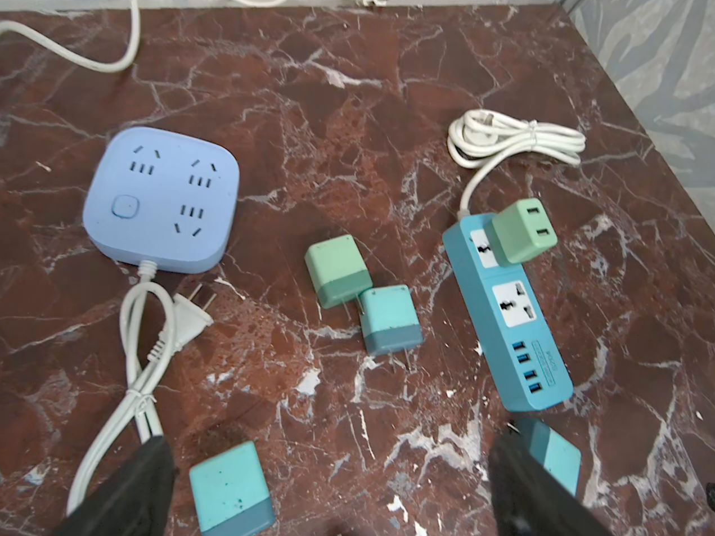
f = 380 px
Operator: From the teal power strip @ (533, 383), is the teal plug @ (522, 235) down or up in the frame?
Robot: Up
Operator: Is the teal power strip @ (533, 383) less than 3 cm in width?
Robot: No
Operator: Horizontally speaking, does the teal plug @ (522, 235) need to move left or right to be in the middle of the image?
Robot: Left
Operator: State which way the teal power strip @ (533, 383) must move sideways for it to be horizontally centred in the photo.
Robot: Left
